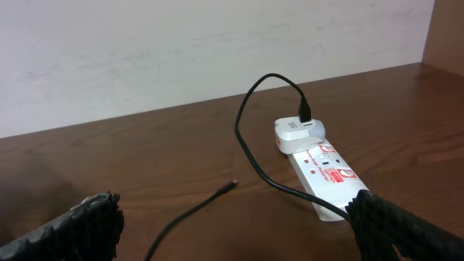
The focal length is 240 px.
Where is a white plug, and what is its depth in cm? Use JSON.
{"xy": [299, 136], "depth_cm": 33.0}
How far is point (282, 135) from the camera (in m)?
0.339
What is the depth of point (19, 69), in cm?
53.6
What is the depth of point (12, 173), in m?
0.470
